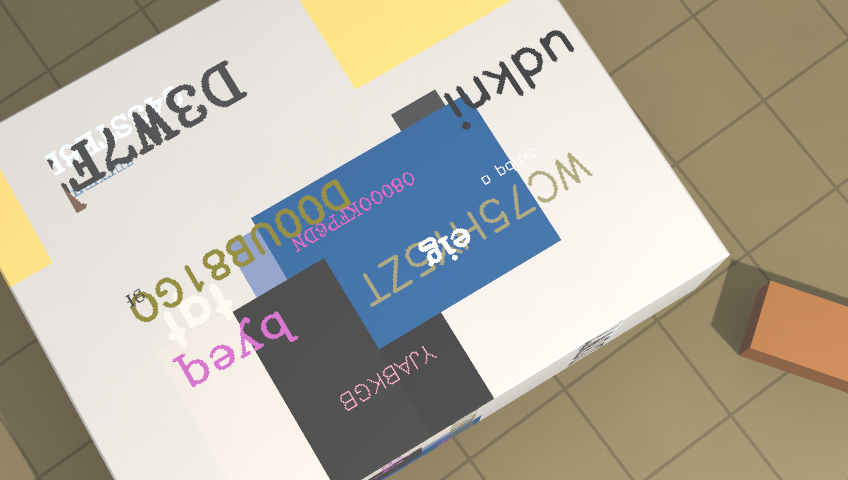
- measured distance the surface at (647,224) to the surface at (229,223): 5 in
- distance camera to the surface at (612,62): 20 in
- measured depth of the surface at (229,223): 17 in
